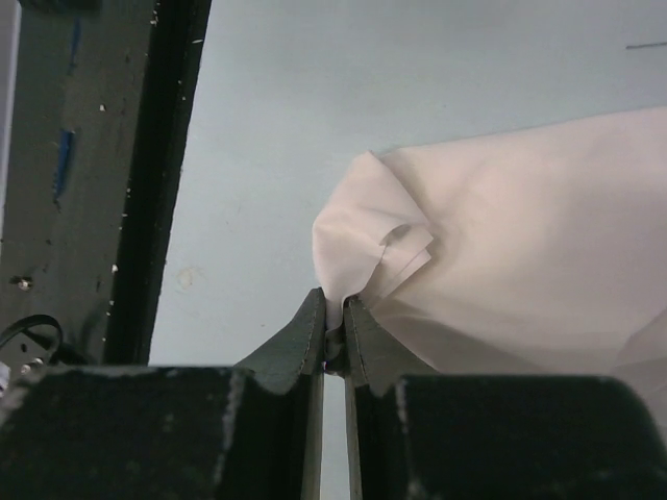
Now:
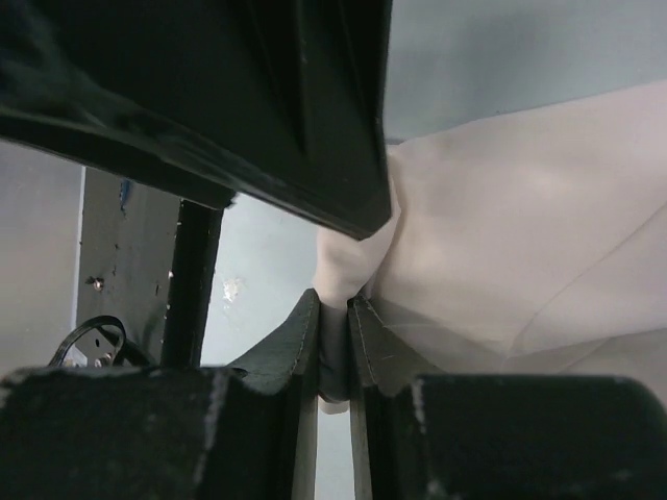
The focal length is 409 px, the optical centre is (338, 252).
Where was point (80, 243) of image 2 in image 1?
[1, 240]
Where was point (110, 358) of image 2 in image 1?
[42, 362]
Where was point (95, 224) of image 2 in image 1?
[20, 219]
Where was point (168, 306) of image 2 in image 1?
[111, 302]
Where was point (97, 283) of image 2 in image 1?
[24, 283]
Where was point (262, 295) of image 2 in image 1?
[218, 283]
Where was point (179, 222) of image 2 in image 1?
[125, 214]
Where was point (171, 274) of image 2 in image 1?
[115, 268]
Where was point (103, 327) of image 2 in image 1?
[32, 329]
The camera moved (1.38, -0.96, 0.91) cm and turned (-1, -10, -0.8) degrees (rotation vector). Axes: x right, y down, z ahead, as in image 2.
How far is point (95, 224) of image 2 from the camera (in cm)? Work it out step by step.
Match in image 1: (20, 219)
Lens distortion: small
With the camera's turn undone = (20, 219) rotated by (1, 10, 0.8) degrees = (122, 212)
Disparity in x = 122 - 95 = 27 px
Pixels from centre = 122 - 338 = -216 px
Depth = (focal length · move right - pixels from centre · move ahead) / disparity = (409 · 1.38 - (-216) · 0.91) / 27 = (564.42 - (-196.56)) / 27 = 760.98 / 27 = 28.2 cm
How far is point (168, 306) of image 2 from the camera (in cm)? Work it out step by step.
Match in image 1: (111, 302)
Lens distortion: small
With the camera's turn undone = (111, 302) rotated by (1, 10, 0.8) degrees = (197, 289)
Disparity in x = 197 - 168 = 29 px
Pixels from centre = 197 - 338 = -141 px
Depth = (focal length · move right - pixels from centre · move ahead) / disparity = (409 · 1.38 - (-141) · 0.91) / 29 = (564.42 - (-128.31)) / 29 = 692.73 / 29 = 23.9 cm
